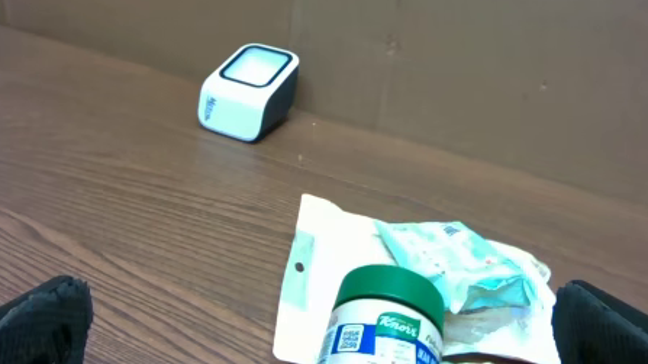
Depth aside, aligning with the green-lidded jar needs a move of 0.027 meters right and 0.125 meters down.
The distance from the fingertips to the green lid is 0.181 meters.
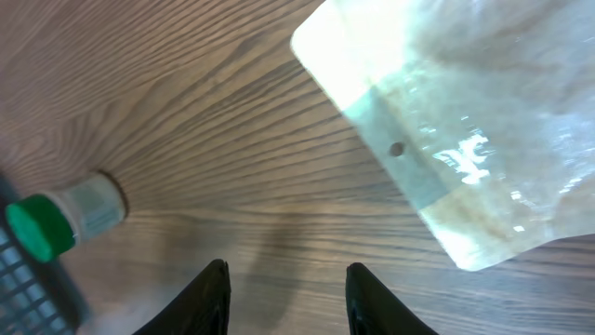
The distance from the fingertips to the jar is 0.302 meters.
